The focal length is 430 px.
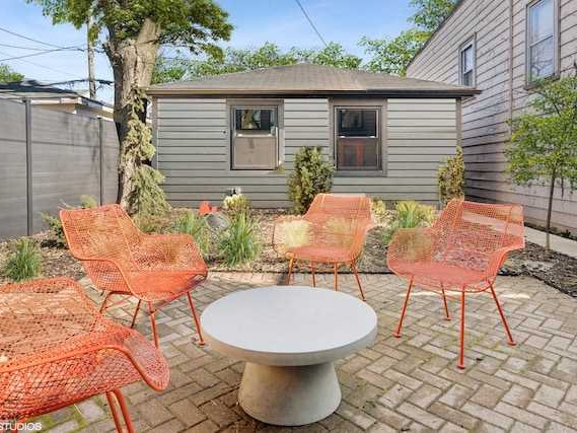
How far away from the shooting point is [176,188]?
889 cm

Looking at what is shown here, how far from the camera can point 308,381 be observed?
1905mm

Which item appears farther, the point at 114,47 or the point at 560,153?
the point at 114,47

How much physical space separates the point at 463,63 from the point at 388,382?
9.84 metres

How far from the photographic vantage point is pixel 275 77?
9.29m

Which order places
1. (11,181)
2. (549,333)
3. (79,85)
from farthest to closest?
(79,85), (11,181), (549,333)

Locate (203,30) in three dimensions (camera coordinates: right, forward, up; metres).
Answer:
(-2.07, 10.37, 4.52)

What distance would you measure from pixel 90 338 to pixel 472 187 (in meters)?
9.61

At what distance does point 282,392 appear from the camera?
1881 millimetres

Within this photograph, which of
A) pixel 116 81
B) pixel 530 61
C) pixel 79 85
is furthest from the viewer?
pixel 79 85

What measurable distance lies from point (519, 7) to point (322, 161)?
14.0 feet

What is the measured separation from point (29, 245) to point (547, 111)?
5961 millimetres

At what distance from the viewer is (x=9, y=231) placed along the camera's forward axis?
5439 mm

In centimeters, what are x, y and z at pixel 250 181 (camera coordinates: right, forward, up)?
(-78, 885, 74)

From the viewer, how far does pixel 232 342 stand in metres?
1.75

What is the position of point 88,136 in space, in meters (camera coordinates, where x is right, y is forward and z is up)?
(-3.63, 7.72, 1.46)

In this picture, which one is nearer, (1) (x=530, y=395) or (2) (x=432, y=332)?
(1) (x=530, y=395)

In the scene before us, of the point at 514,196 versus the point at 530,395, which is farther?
the point at 514,196

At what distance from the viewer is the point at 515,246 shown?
2.59 m

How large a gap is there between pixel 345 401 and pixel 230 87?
748cm

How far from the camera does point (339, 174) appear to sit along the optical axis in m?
8.78

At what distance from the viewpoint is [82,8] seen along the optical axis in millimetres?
9283

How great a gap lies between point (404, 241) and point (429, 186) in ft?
20.4
